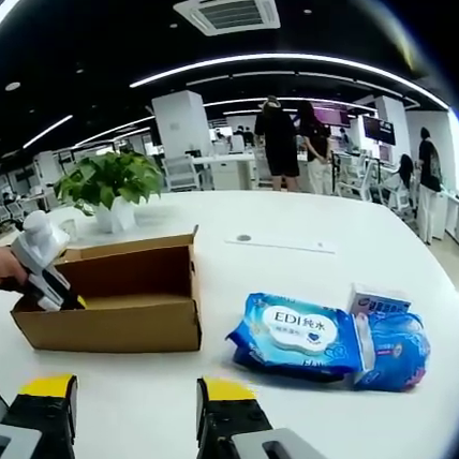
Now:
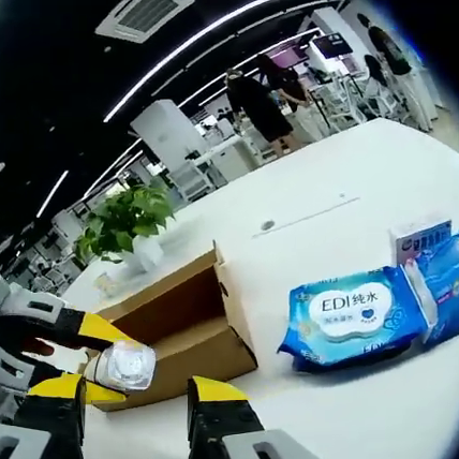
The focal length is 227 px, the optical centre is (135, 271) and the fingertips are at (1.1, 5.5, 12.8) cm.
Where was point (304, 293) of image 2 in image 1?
[261, 300]
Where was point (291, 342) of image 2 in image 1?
[242, 333]
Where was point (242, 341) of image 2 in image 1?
[197, 319]
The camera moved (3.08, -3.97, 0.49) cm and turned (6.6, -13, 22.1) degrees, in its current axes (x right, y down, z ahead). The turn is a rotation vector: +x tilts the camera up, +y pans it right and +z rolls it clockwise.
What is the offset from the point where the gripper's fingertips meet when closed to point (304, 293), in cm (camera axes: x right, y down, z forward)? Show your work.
Match in image 1: (261, 300)
Lens distortion: too large to triangulate
Depth ≈ 23.0 cm
Right of the camera ≈ 21.4 cm
Down from the camera ≈ 2.7 cm
Offset = (right, down, depth) - fingertips = (21.4, 2.7, 23.0) - (1.1, 5.5, 12.8) = (20.3, -2.8, 10.2) cm
If I closed now, would that point be between the fingertips? no
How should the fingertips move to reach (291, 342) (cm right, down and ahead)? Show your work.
Match in image 1: (242, 333)
Lens distortion: too large to triangulate
Depth ≈ 18.7 cm
Right of the camera ≈ 16.1 cm
Down from the camera ≈ 7.4 cm
Offset = (right, down, depth) - fingertips = (16.1, 7.4, 18.7) - (1.1, 5.5, 12.8) = (15.0, 1.9, 5.9) cm
If I closed now, would that point be between the fingertips? no
